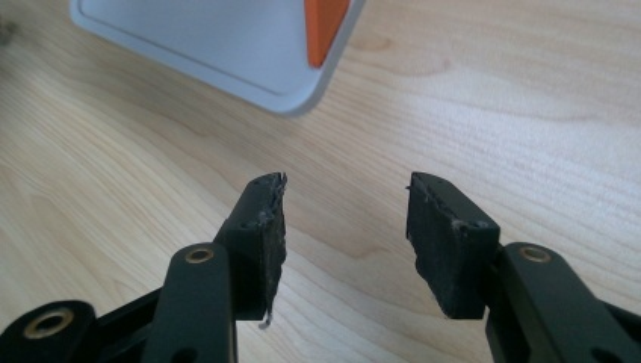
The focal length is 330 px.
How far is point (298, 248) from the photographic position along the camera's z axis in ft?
0.61

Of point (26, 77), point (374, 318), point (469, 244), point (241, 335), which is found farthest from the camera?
point (26, 77)

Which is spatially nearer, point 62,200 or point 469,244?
point 469,244

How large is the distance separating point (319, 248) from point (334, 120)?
0.07 metres

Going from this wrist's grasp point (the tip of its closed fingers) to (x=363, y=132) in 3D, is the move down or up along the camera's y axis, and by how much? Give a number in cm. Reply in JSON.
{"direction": "up", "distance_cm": 3.3}

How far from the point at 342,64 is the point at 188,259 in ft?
0.48

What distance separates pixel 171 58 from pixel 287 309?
0.588 ft

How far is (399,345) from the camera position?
161 millimetres

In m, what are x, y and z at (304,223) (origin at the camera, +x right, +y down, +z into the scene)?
(-0.009, 0.024, 0.185)

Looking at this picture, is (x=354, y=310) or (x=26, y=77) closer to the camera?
(x=354, y=310)

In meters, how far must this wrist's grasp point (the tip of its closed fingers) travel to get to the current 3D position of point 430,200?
0.03

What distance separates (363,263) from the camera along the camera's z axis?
0.17 meters

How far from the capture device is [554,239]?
0.14 meters

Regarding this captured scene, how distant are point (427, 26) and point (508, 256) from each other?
13.6cm

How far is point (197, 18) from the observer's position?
0.713ft

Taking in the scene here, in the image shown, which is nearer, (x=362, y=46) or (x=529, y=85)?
(x=529, y=85)

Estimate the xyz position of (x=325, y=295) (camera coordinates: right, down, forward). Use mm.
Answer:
(3, 62, 177)

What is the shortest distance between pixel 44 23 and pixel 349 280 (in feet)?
1.16

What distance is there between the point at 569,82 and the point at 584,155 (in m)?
0.03

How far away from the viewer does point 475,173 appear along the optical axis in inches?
5.95

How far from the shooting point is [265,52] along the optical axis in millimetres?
194

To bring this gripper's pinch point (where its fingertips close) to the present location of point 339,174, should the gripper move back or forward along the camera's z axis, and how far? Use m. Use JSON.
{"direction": "forward", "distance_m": 0.067}

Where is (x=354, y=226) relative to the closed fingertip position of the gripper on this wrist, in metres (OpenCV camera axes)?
(0.009, 0.017, 0.062)

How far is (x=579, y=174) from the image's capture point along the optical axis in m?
0.13

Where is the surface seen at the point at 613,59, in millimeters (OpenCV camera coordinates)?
(119, -49, 132)

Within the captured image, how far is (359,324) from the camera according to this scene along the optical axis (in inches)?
6.66

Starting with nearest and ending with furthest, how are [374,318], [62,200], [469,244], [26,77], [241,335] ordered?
1. [469,244]
2. [374,318]
3. [241,335]
4. [62,200]
5. [26,77]
